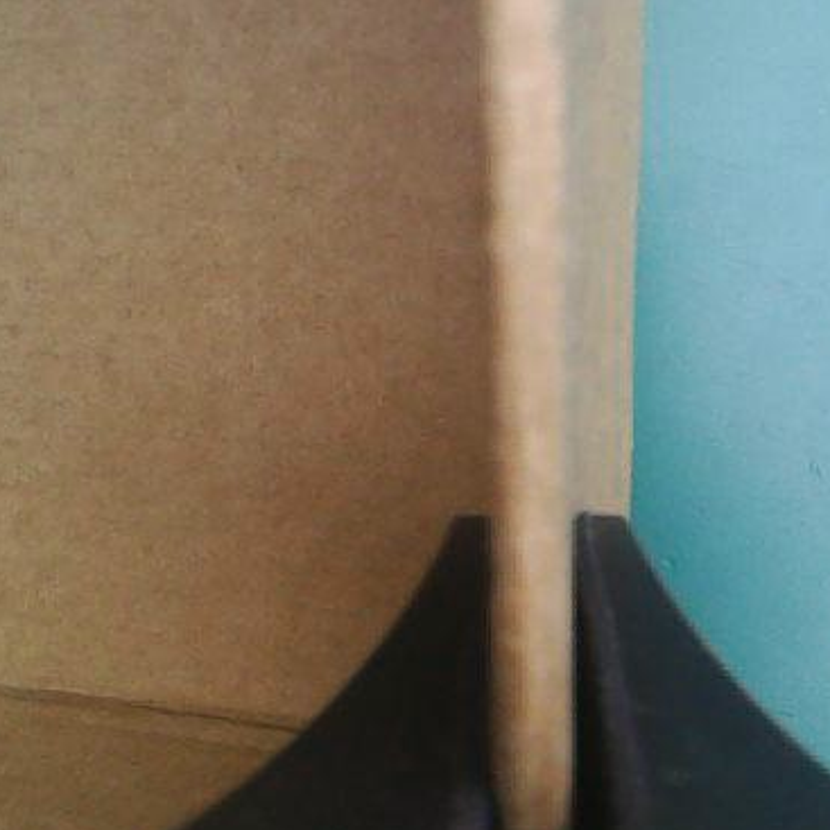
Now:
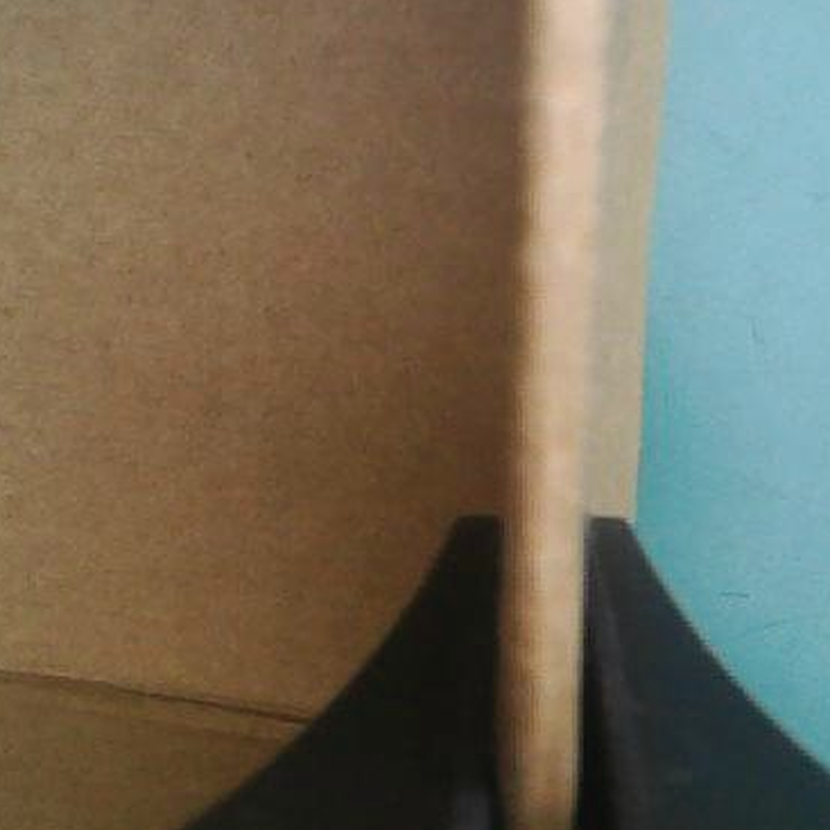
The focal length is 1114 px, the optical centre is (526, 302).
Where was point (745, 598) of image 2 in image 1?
[787, 717]
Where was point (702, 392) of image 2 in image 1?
[757, 515]
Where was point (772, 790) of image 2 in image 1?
on the gripper
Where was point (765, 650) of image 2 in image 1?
hidden
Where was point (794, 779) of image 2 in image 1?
on the gripper
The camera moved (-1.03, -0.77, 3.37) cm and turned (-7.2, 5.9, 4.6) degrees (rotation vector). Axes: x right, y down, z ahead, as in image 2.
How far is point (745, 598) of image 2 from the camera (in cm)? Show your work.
In image 1: (787, 717)
Lens distortion: small
Without the rotation = (787, 717) rotated by (7.2, -5.9, -4.6) degrees = (686, 541)
Parallax in x = 686 - 745 = -59 px
Pixels from centre = 686 - 526 = 160 px
Depth = (focal length * move right - pixels from centre * move ahead) / parallax = (1114 * (-1.03) - 160 * 3.37) / (-59) = (-1147.42 - 539.2) / (-59) = -1686.62 / (-59) = 28.6 cm
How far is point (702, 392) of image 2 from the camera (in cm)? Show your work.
In image 1: (757, 515)
Lens distortion: small
Without the rotation = (757, 515) rotated by (7.2, -5.9, -4.6) degrees = (647, 356)
Parallax in x = 647 - 702 = -55 px
Pixels from centre = 647 - 526 = 121 px
Depth = (focal length * move right - pixels from centre * move ahead) / parallax = (1114 * (-1.03) - 121 * 3.37) / (-55) = (-1147.42 - 407.77) / (-55) = -1555.19 / (-55) = 28.3 cm
